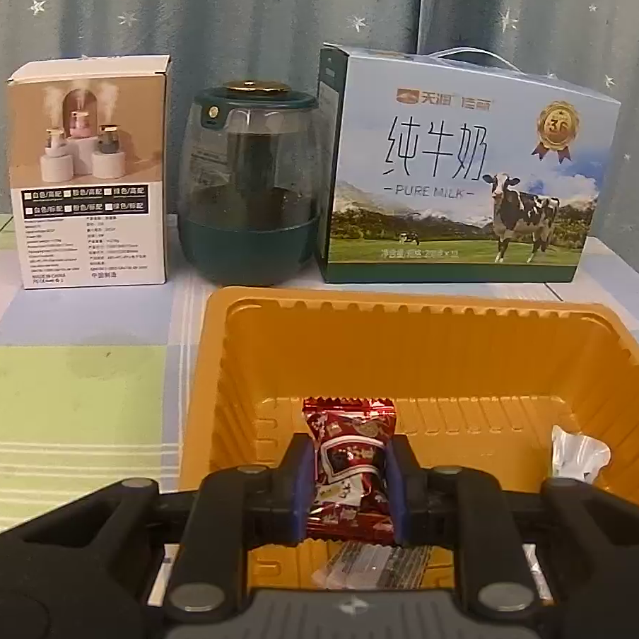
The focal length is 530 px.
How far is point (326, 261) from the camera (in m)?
0.465
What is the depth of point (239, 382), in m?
0.288
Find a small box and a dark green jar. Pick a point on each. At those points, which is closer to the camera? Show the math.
Small box: at (85, 121), depth ≈ 34.9 cm
Dark green jar: at (250, 182), depth ≈ 40.0 cm
Depths: 34.9 < 40.0
Closer: small box
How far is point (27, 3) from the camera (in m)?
0.440
